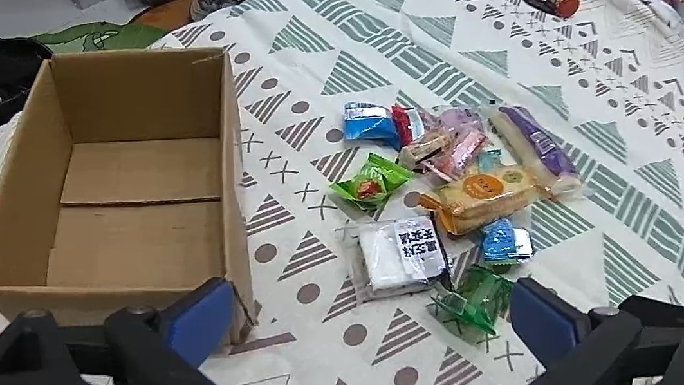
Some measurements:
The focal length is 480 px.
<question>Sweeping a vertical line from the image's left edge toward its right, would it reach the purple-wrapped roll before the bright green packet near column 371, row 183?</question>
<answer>no</answer>
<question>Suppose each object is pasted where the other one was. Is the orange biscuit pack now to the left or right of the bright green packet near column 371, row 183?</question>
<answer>left</answer>
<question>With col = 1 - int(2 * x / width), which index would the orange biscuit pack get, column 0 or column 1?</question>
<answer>column 0</answer>
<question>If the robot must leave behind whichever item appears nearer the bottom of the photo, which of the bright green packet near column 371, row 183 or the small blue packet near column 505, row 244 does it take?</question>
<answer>the bright green packet</answer>
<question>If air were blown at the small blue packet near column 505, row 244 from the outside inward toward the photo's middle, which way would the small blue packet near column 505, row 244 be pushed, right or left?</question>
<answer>left</answer>
